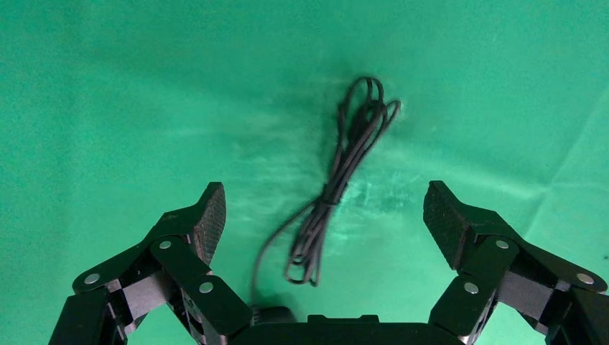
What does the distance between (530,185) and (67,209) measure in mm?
327

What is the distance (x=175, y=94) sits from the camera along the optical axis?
181mm

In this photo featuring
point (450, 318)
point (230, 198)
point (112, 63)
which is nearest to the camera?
point (450, 318)

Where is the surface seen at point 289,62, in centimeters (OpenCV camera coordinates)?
(-1.0, -6.8, 18.9)

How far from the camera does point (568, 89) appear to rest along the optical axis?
0.229 meters

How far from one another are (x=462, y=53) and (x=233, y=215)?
0.612ft

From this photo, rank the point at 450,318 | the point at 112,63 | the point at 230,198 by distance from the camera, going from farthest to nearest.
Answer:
the point at 230,198, the point at 112,63, the point at 450,318

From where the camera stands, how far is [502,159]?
9.27 inches

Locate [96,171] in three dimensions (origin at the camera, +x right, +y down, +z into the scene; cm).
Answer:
(-12.5, -0.3, 18.4)

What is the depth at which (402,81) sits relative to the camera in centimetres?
20.5

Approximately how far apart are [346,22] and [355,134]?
68 millimetres

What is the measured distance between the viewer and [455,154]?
227mm

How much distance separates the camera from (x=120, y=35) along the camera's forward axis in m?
0.168

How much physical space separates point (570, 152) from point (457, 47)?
13.3cm

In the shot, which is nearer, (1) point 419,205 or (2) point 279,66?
(2) point 279,66

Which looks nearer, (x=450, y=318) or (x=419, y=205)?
(x=450, y=318)

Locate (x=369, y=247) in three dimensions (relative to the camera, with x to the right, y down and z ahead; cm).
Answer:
(4.7, 5.4, 23.5)

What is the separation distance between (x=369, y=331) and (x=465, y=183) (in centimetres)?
20.1

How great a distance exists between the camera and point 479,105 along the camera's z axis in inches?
8.65

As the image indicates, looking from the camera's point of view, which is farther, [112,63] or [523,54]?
[523,54]

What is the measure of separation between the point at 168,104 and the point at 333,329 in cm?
16.2

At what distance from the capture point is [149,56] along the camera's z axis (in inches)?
6.81

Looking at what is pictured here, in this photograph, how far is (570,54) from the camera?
0.222 m
